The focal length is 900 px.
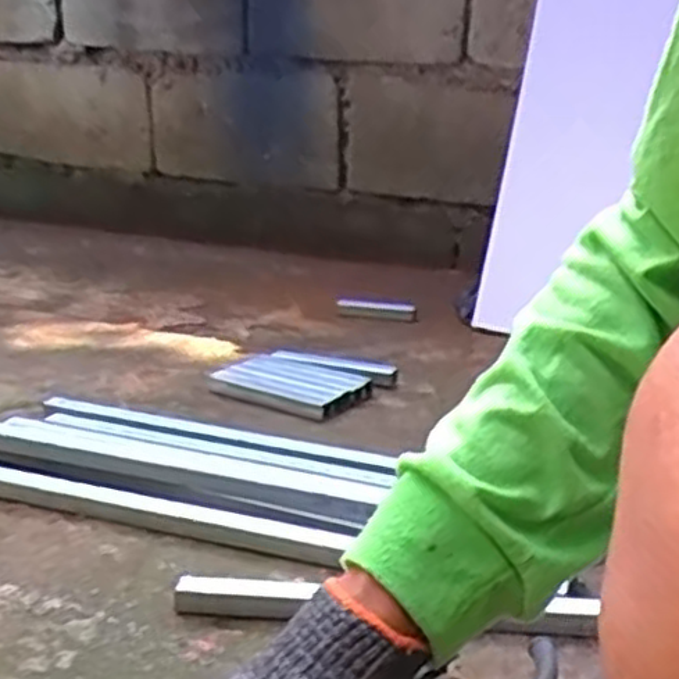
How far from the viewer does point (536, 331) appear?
36.6 centimetres

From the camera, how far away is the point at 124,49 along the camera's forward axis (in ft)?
5.719

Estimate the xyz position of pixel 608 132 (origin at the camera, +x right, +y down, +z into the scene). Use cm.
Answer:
(39.6, -29.9, 134.5)

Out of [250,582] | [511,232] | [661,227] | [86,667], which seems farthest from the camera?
[511,232]

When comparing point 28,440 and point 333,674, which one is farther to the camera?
point 28,440

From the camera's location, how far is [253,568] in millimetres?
702

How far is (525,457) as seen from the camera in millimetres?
344

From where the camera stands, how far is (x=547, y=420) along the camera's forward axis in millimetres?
345

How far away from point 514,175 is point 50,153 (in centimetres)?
100.8

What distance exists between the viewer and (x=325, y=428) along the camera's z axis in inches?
37.84

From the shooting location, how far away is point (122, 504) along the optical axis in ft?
2.529

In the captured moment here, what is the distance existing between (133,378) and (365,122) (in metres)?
0.715

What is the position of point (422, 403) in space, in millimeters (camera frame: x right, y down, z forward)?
(97, 75, 1031)

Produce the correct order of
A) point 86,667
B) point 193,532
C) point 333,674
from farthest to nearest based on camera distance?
1. point 193,532
2. point 86,667
3. point 333,674

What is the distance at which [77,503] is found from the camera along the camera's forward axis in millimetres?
783

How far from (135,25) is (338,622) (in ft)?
5.199

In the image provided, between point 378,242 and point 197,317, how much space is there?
437 millimetres

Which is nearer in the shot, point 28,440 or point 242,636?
point 242,636

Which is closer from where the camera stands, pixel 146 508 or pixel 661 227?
pixel 661 227

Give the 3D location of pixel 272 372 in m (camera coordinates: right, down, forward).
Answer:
(-0.080, 0.042, 1.088)

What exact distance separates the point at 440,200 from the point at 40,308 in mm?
699

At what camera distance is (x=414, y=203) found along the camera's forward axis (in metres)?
1.628

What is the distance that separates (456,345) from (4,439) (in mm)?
618
